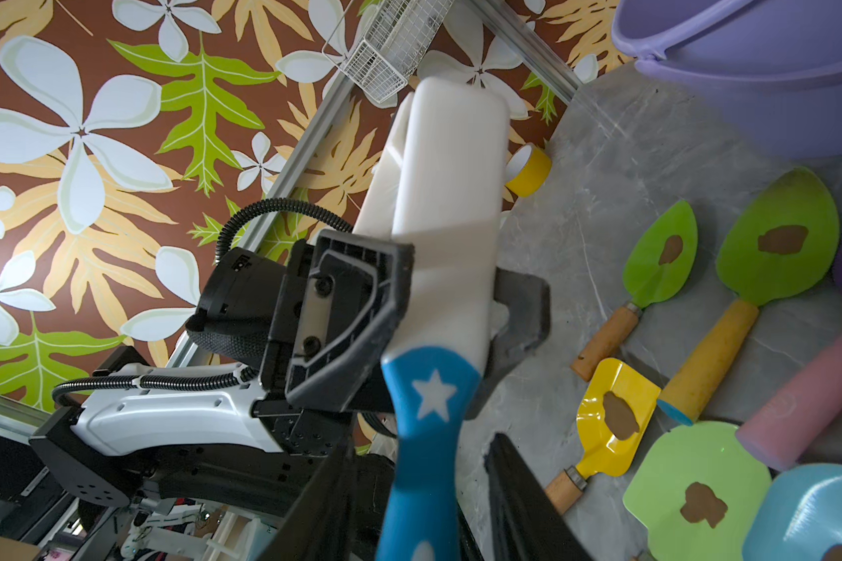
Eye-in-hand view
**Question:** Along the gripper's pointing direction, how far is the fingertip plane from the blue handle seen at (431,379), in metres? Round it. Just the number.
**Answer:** 0.01

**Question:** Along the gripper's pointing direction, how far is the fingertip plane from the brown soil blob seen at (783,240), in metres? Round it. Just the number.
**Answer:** 0.18

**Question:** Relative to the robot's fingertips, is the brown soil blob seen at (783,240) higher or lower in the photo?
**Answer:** higher

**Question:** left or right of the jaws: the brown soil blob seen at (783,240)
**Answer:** right

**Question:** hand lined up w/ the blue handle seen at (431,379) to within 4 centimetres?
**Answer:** yes

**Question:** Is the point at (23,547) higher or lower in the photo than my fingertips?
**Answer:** lower

